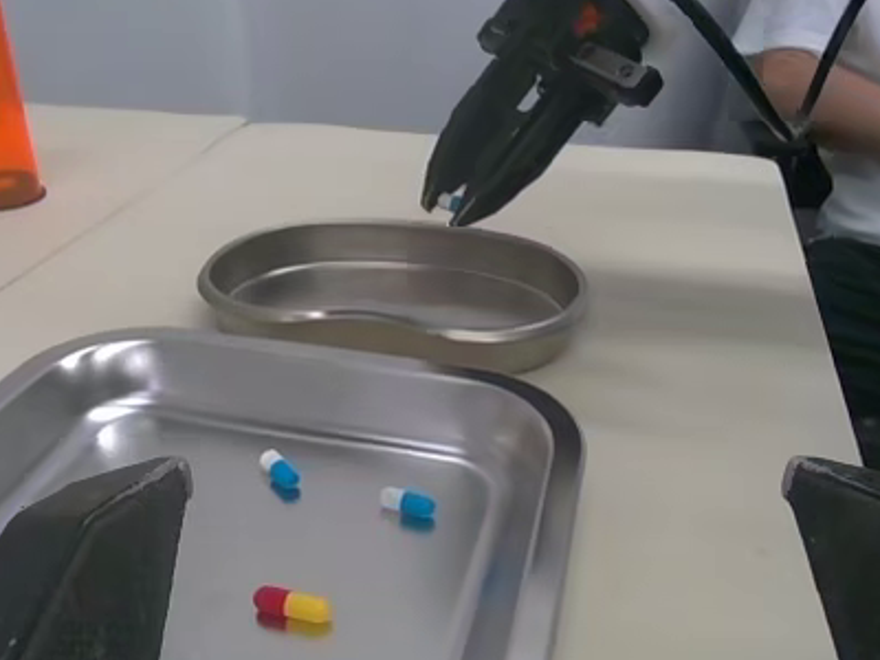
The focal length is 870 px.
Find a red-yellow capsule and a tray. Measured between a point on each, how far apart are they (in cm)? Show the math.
Red-yellow capsule: at (276, 601), depth ≈ 24.7 cm
Tray: at (438, 293), depth ≈ 42.0 cm
Difference in the image plane ≈ 12.0 cm
Depth difference = 42.0 − 24.7 = 17.3 cm
Straight-line distance = √(difference in the image plane² + depth difference²) = √(12.0² + 17.3²) = 21.1 cm
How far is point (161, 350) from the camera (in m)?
0.345
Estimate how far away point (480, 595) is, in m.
0.247
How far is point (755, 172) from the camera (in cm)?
58.3
